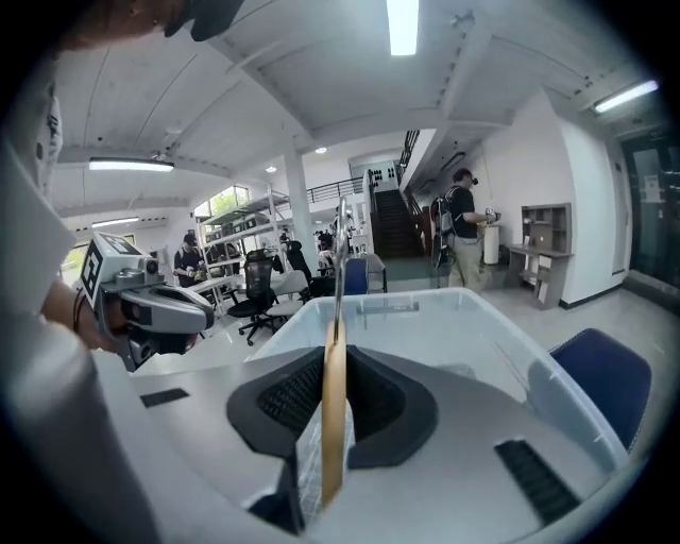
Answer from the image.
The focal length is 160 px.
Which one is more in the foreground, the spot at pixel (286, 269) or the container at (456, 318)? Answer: container at (456, 318)
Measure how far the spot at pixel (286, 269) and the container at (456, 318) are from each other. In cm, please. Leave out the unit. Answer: 214.0
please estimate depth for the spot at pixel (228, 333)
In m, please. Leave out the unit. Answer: 2.035
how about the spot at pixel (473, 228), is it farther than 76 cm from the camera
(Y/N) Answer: Y
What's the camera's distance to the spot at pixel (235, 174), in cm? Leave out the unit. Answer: 258.9
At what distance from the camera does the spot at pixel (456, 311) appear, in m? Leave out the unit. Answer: 0.355
